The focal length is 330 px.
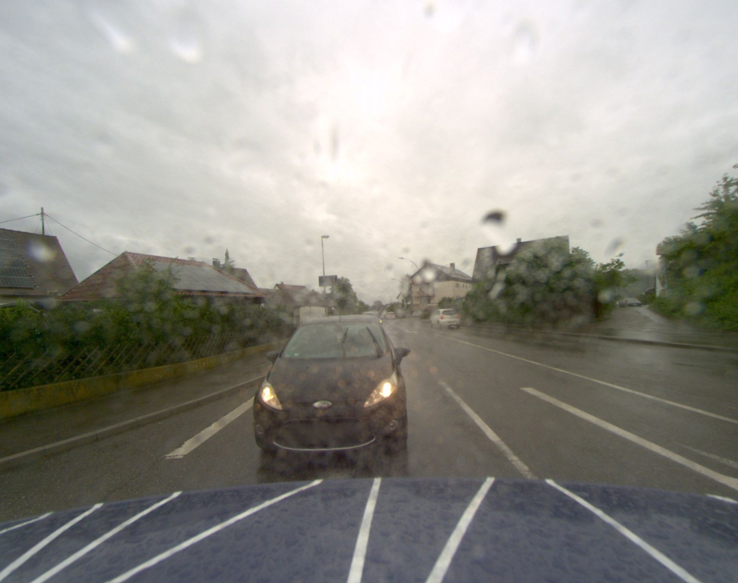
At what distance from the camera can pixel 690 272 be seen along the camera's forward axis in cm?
2277

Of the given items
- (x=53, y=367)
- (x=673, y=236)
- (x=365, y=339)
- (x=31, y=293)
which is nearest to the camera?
(x=365, y=339)

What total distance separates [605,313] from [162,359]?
27.0m

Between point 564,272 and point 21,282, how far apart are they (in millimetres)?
34609

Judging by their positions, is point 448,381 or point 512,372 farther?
point 512,372

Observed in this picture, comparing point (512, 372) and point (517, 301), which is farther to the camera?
point (517, 301)

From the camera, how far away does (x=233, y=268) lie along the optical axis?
148ft

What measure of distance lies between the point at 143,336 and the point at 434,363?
7329 millimetres

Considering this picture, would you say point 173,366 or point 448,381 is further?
point 173,366

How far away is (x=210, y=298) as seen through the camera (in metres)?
17.4

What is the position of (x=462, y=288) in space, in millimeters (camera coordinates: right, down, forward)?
(20029, -653, 70694)

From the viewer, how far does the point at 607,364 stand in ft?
28.2

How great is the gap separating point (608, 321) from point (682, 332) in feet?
20.0

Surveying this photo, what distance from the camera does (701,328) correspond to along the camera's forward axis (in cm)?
1377

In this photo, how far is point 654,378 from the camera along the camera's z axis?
6.84 meters

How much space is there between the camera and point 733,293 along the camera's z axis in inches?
542

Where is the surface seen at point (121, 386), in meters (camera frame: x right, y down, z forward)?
(-4.92, 1.91, 6.71)

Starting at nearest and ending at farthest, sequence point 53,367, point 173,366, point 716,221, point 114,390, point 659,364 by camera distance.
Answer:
point 53,367 → point 114,390 → point 173,366 → point 659,364 → point 716,221

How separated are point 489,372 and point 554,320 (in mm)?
15192

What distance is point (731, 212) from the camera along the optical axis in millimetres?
14856

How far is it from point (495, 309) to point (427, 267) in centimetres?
4522

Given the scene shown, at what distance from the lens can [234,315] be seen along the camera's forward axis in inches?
432

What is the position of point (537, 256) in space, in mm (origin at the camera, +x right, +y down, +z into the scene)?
(10555, -2167, 20679)
